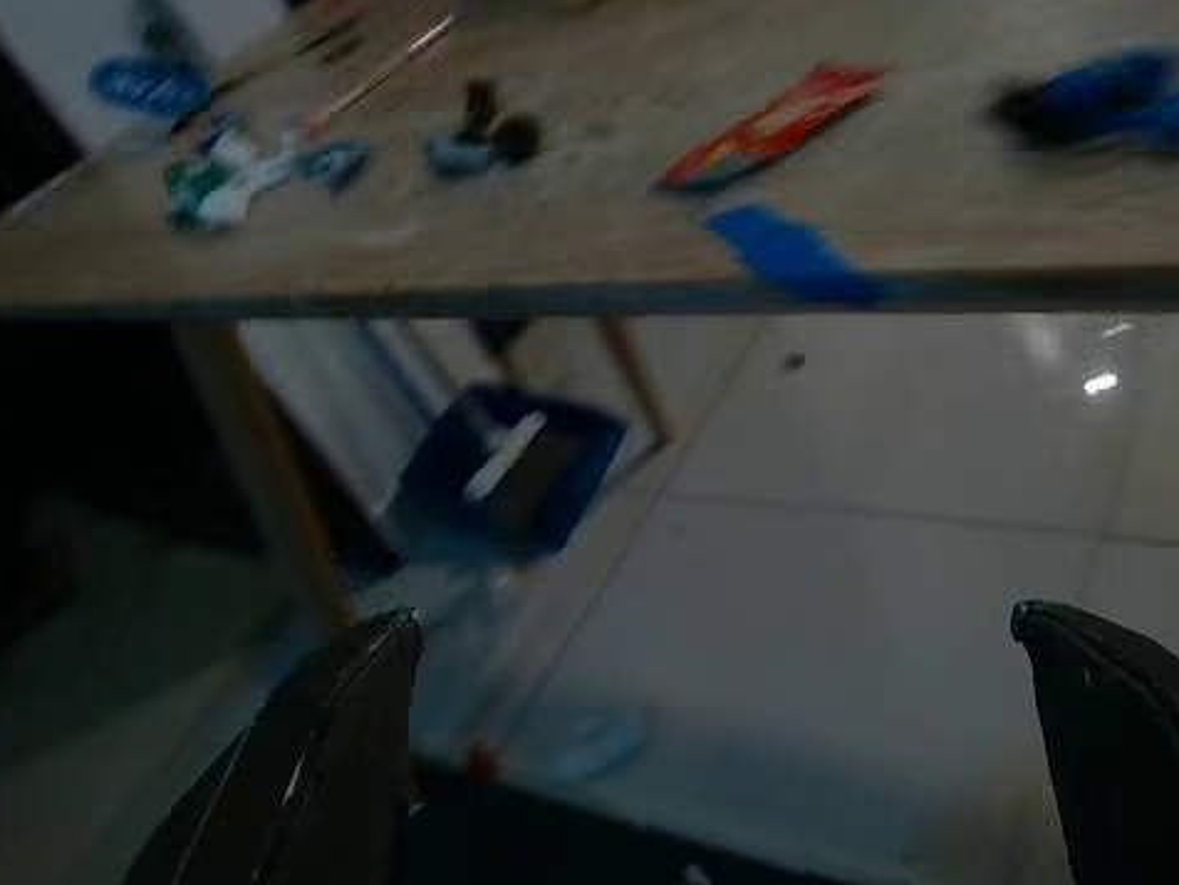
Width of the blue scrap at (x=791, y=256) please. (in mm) About 20 mm.
